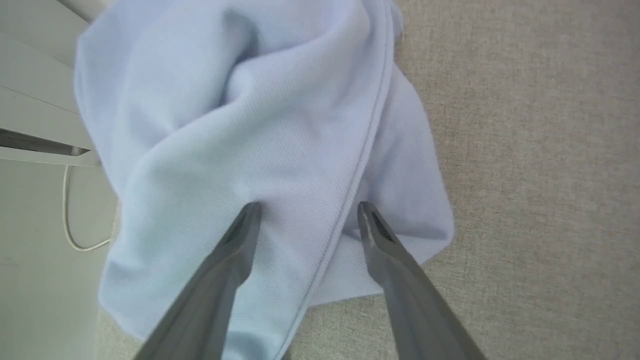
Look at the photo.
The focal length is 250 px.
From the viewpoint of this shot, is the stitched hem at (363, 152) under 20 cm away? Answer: Yes.
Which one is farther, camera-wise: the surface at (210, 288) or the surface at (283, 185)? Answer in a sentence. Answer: Looking at the surface at (210, 288) and the surface at (283, 185), the one further back is the surface at (283, 185).
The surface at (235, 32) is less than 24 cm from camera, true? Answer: Yes.
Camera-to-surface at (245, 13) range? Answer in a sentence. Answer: The distance from the camera to the surface at (245, 13) is 10.0 cm.
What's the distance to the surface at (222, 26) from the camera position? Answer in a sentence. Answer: The surface at (222, 26) lies at roughly 9.6 cm from the camera.
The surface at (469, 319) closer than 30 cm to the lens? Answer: Yes.
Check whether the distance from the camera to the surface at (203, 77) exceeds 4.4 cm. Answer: Yes.
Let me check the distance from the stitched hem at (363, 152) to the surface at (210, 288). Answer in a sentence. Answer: The actual distance between the stitched hem at (363, 152) and the surface at (210, 288) is close to 7.3 cm.
